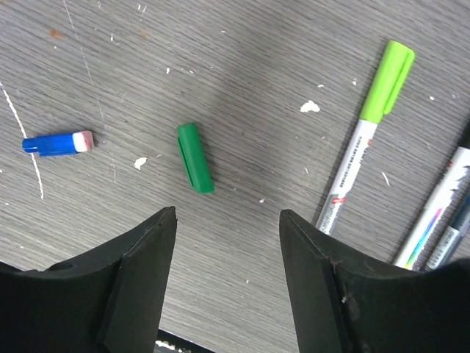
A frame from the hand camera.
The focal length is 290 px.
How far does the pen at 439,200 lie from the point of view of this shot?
6.7 inches
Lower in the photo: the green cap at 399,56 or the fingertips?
the fingertips
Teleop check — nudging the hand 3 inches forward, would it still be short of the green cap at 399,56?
no
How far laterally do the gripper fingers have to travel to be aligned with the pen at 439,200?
right: 5.0 inches
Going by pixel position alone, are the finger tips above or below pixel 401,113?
below
